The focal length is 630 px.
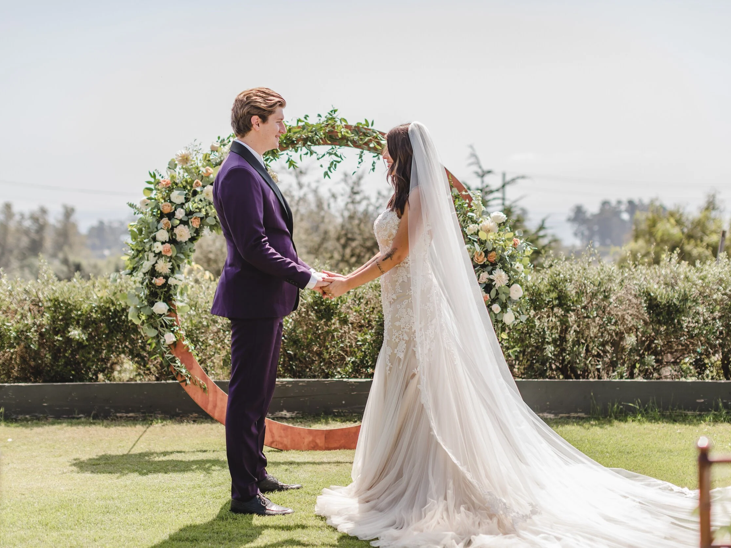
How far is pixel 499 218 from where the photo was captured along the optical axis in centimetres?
536

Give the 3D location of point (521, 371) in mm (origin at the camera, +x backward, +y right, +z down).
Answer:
(-7037, 1725, 1087)

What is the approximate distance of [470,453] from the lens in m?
3.58

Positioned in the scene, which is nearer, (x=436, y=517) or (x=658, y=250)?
(x=436, y=517)

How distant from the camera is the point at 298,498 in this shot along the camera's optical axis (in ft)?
13.4

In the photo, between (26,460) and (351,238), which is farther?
(351,238)

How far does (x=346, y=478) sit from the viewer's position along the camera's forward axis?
4553 mm

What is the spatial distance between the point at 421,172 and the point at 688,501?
244 cm

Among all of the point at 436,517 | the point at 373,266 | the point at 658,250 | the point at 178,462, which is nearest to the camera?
the point at 436,517

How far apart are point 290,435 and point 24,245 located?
6932 cm

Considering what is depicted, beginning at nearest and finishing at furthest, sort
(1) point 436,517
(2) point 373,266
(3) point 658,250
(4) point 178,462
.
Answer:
(1) point 436,517, (2) point 373,266, (4) point 178,462, (3) point 658,250

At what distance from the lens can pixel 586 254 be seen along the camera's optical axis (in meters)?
7.13

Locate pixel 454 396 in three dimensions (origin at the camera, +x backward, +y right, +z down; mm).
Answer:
(-3707, 520, 716)

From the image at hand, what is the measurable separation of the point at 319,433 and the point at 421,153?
260cm

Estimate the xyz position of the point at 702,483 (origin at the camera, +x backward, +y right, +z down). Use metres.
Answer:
(-1.64, 0.86, 0.54)

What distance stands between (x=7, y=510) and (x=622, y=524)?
3544mm

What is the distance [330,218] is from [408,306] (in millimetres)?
19511

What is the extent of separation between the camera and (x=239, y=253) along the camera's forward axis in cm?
383

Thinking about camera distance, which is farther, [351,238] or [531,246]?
[351,238]

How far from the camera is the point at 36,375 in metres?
6.96

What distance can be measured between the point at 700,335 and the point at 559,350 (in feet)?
4.85

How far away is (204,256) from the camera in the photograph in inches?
889

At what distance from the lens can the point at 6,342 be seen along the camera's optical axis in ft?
22.2
